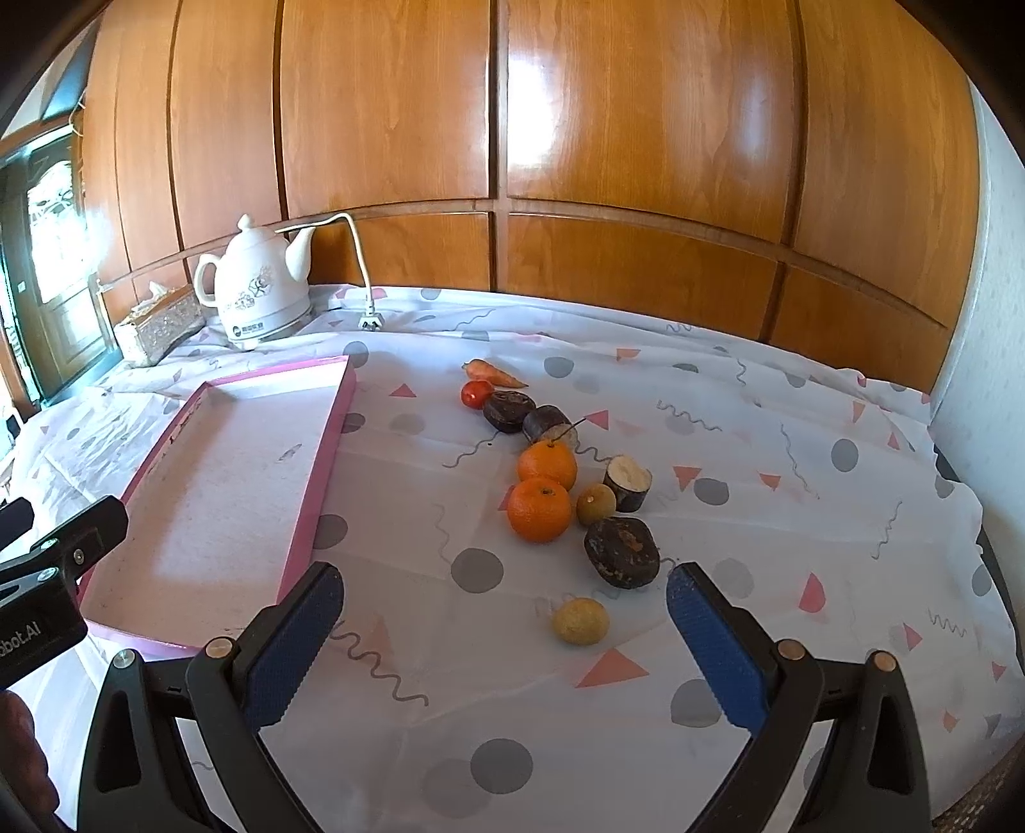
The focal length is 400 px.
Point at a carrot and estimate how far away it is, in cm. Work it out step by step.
Location: (478, 368)
Edge pixels: (462, 365), (525, 383)
Size in pixels = sqrt((525 - 462)**2 + (383 - 365)**2) = 66 px
Real size ~ 6.5 cm
Distance = focal length * real size / size in pixels = 400 * 6.5 / 66 = 39.4 cm
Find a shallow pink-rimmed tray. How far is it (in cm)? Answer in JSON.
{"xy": [222, 502], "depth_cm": 24.7}
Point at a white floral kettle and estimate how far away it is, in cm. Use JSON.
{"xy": [261, 290], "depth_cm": 44.5}
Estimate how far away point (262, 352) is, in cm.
44.7
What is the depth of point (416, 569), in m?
0.22
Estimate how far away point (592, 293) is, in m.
0.49
